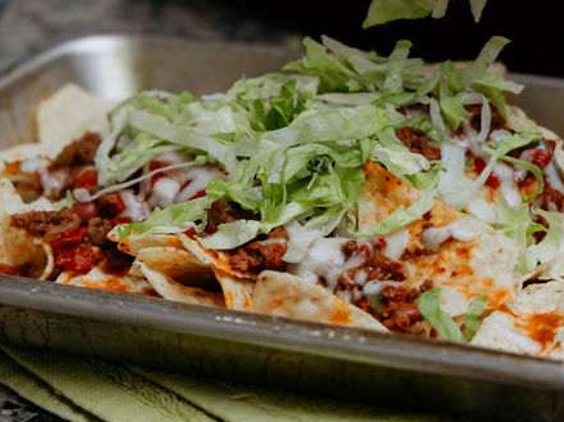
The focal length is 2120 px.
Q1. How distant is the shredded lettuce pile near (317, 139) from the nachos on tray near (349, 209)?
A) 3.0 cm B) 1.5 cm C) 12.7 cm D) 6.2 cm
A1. A)

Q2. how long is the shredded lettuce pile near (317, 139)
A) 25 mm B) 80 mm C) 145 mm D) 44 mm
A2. C)

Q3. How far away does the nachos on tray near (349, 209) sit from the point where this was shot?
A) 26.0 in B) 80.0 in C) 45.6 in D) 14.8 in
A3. A)

